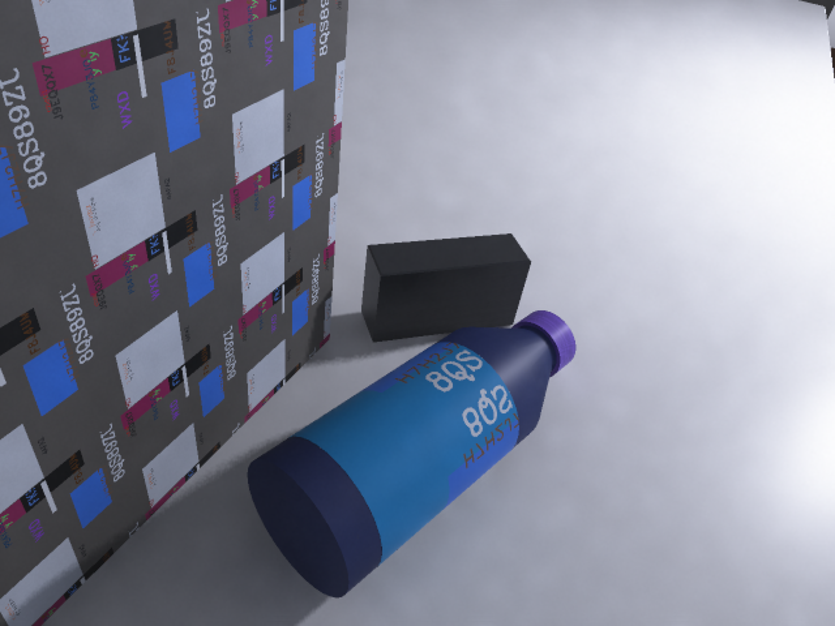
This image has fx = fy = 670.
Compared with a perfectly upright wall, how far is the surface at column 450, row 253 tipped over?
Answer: 90 deg.
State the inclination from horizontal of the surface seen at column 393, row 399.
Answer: 11 deg.
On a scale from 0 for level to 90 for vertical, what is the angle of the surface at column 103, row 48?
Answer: 90 deg.
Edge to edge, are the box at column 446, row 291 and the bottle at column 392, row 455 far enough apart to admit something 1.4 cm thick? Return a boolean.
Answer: True
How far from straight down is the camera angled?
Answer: 49 deg.
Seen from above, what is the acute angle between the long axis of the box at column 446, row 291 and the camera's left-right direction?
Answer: 18 deg.
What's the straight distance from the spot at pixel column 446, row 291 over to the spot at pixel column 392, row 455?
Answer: 12.6 cm.
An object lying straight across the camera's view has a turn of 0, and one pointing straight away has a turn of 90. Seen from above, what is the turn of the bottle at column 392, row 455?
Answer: 46 deg.
